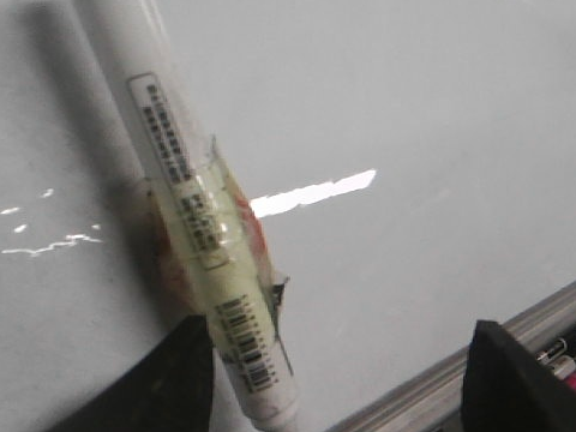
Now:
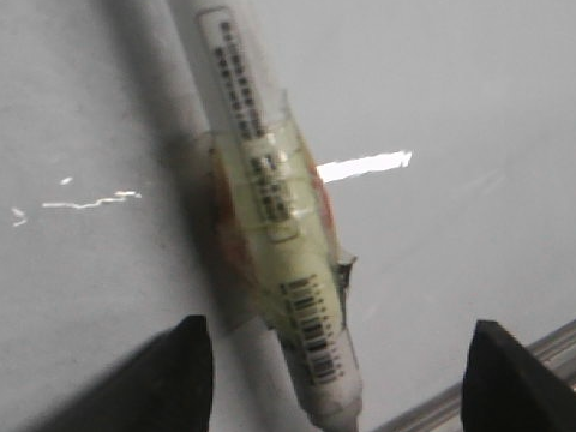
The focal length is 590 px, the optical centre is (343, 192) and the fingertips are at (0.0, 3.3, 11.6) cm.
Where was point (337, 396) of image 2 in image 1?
[274, 401]
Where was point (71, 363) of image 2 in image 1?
[33, 389]
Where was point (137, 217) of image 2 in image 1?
[86, 257]
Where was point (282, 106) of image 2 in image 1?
[207, 151]
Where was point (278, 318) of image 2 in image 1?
[217, 336]
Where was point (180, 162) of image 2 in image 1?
[123, 205]
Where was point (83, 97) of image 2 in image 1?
[33, 155]
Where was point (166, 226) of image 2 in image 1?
[113, 262]
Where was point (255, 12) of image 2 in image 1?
[178, 75]
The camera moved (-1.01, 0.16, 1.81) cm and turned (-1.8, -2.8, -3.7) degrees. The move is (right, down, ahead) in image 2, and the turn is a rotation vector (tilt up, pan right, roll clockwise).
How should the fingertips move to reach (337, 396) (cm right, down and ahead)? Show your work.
Same point in image 1: (274, 401)
Lens distortion: small
Corrected for the turn = (274, 401) rotated by (1.8, 2.8, 3.7) degrees = (291, 376)
Parallax in x = 291 - 337 = -46 px
Pixels from centre = 291 - 343 = -52 px
Depth = (focal length * move right - pixels from centre * move ahead) / parallax = (590 * (-1.01) - (-52) * 1.81) / (-46) = (-595.9 - (-94.12)) / (-46) = -501.78 / (-46) = 10.9 cm
Right of the camera = (x - centre x) * depth / focal length = (337 - 343) * 10.9 / 590 = -0.1 cm
Down from the camera = (y - centre y) * depth / focal length = (396 - 192) * 10.9 / 590 = 3.8 cm
From the fingertips = (right, down, depth) - fingertips = (-0.1, 3.8, 10.9) - (0.0, 3.3, 11.6) = (-0.1, 0.5, -0.7) cm
Would the fingertips close on that exact spot? yes
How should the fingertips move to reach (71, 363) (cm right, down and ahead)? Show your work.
Same point in image 1: (33, 389)
Lens distortion: small
Corrected for the turn = (33, 389) rotated by (1.8, 2.8, 3.7) degrees = (61, 345)
Parallax in y = 345 - 363 = -18 px
Pixels from centre = 345 - 192 = 153 px
Depth = (focal length * move down - pixels from centre * move ahead) / parallax = (590 * 0.16 - 153 * 1.81) / (-18) = (94.4 - 276.93) / (-18) = -182.53 / (-18) = 10.1 cm
Right of the camera = (x - centre x) * depth / focal length = (71 - 343) * 10.1 / 590 = -4.7 cm
Down from the camera = (y - centre y) * depth / focal length = (363 - 192) * 10.1 / 590 = 2.9 cm
From the fingertips = (right, down, depth) - fingertips = (-4.7, 2.9, 10.1) - (0.0, 3.3, 11.6) = (-4.7, -0.4, -1.5) cm
Would the fingertips close on that exact spot? maybe
